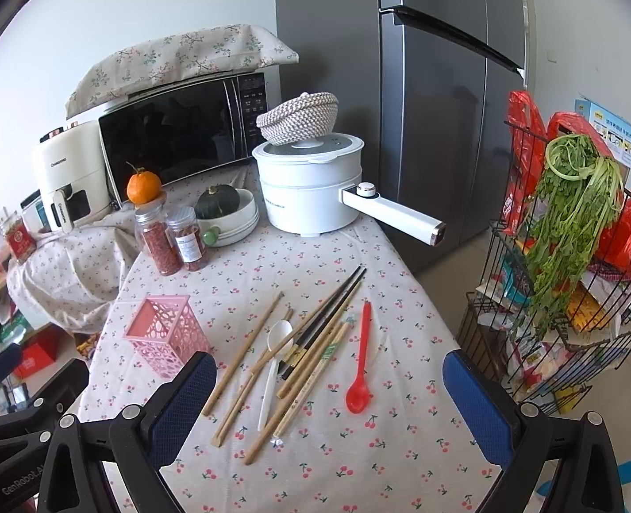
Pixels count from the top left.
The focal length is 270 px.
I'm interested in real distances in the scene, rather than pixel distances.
**Question:** Kindly provide the distance between the point at (285, 226) and the point at (381, 132).
**Answer:** Approximately 0.324 m.

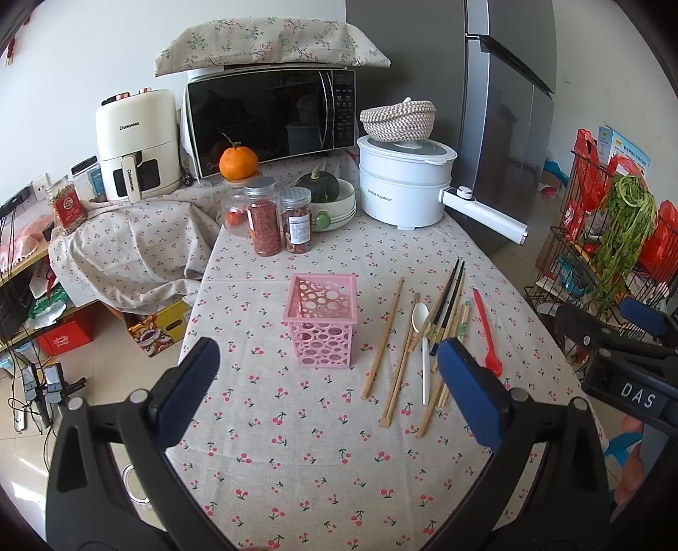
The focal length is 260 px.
**Question:** Kindly provide the distance between the point at (300, 396) and the point at (542, 224).
**Answer:** Approximately 1.863 m.

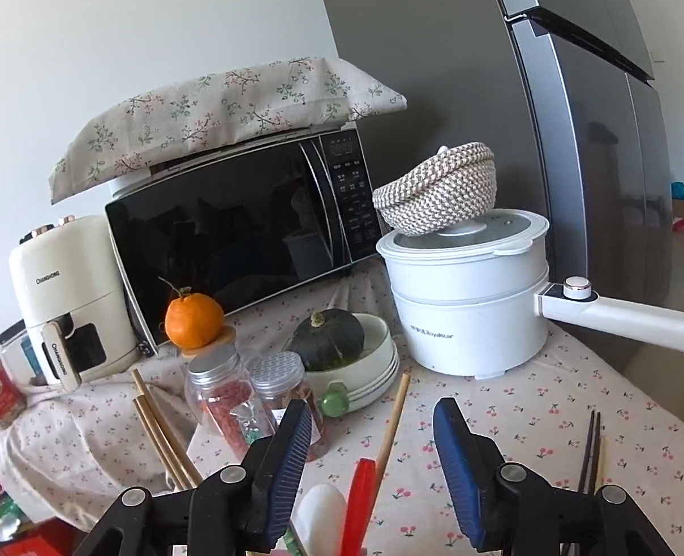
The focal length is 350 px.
**Question:** Kindly provide the distance between the point at (589, 125) and the point at (162, 309).
**Answer:** Approximately 0.744 m.

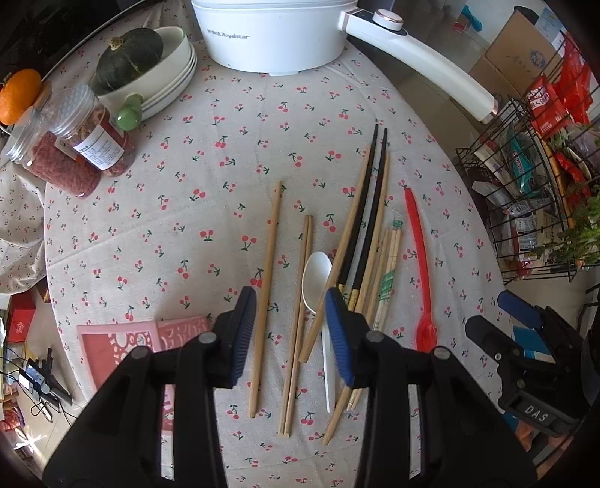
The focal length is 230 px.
**Question:** Kindly provide the distance between the point at (291, 282) and the point at (463, 271).
**Answer:** Approximately 0.200 m.

